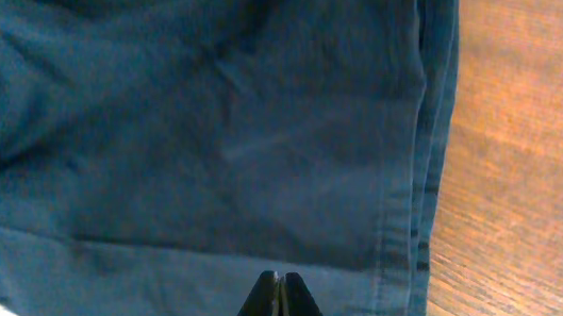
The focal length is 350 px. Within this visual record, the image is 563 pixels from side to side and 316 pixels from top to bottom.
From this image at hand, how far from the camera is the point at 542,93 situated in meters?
0.159

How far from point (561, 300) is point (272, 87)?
0.536 ft

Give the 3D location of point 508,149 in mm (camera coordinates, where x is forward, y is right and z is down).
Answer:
(161, 106, -4)

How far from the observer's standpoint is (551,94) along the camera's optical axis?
0.158m

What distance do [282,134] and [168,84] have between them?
7.4 centimetres

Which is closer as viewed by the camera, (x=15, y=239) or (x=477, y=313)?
(x=477, y=313)

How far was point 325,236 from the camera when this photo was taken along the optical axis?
174 millimetres

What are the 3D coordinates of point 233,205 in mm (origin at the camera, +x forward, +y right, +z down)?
(186, -26, 26)

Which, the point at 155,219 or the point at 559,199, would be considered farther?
the point at 155,219

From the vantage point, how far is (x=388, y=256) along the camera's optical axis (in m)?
0.166

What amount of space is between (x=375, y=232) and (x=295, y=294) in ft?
0.332

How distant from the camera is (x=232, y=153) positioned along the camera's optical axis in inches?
7.35

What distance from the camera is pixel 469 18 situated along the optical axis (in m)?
0.174

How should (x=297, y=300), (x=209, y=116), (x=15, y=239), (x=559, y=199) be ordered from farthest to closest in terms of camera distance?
(x=15, y=239), (x=209, y=116), (x=559, y=199), (x=297, y=300)

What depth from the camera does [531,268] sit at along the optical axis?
15.2 cm

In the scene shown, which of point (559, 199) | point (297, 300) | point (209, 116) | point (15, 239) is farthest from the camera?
point (15, 239)

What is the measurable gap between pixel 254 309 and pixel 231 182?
12.0 cm

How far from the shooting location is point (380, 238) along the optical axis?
0.167 metres

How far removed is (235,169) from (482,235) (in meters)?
0.125

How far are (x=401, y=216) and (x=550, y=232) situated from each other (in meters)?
0.063

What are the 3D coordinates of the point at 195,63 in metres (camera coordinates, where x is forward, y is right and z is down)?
(0.194, -0.048, -0.053)

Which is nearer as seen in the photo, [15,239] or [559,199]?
[559,199]

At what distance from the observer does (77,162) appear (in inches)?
8.19
